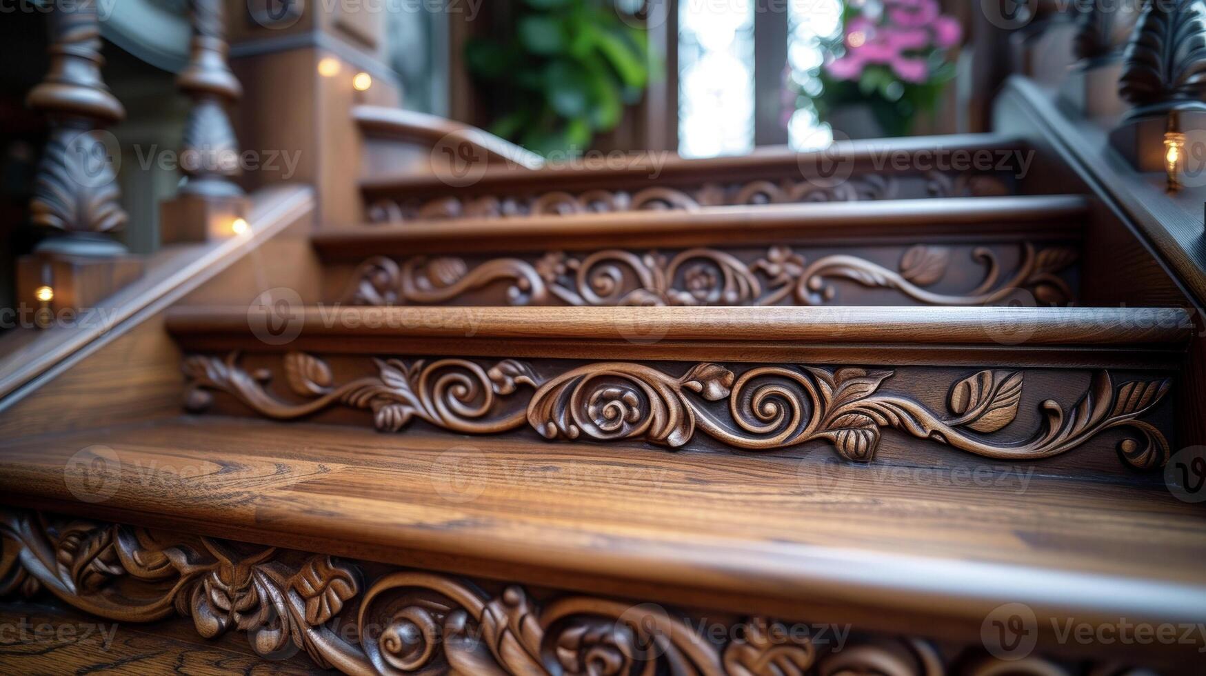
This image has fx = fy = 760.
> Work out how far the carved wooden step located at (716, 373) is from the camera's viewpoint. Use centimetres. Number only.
87.3
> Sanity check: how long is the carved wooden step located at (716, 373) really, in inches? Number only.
44.1
